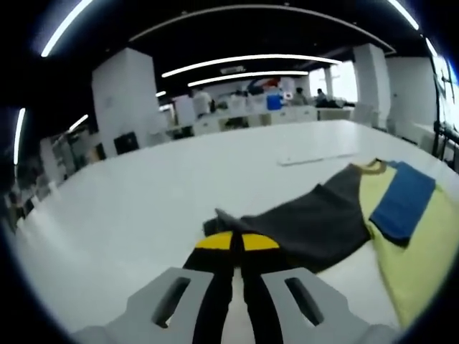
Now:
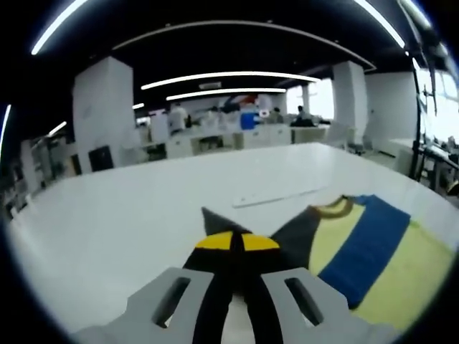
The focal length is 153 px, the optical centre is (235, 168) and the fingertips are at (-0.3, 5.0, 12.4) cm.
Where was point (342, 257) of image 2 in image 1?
[386, 204]
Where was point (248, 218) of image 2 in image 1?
[295, 175]
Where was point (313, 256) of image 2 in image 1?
[362, 201]
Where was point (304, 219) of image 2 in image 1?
[346, 174]
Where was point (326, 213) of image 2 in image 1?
[366, 169]
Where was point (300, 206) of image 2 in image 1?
[340, 165]
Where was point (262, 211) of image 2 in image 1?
[307, 168]
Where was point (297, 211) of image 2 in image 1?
[338, 168]
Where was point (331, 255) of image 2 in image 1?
[377, 201]
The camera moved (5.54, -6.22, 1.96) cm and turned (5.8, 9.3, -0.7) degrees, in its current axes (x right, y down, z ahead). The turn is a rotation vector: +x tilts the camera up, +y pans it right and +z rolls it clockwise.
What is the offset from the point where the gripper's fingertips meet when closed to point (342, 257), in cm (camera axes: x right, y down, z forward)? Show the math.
Match in image 1: (386, 204)
Lens distortion: too large to triangulate
Estimated depth ~ 16.6 cm
Right of the camera ~ 17.0 cm
Down from the camera ~ 14.3 cm
From the fingertips = (right, down, depth) - fingertips = (17.0, 14.3, 16.6) - (-0.3, 5.0, 12.4) = (17.3, 9.3, 4.2) cm
If I closed now, would that point be between the fingertips? no
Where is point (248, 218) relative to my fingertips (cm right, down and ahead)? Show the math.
Match in image 1: (295, 175)
Lens distortion: too large to triangulate
Estimated depth ~ 31.8 cm
Right of the camera ~ 2.8 cm
Down from the camera ~ 11.0 cm
From the fingertips = (right, down, depth) - fingertips = (2.8, 11.0, 31.8) - (-0.3, 5.0, 12.4) = (3.1, 6.0, 19.4) cm
If I closed now, would that point be between the fingertips? no
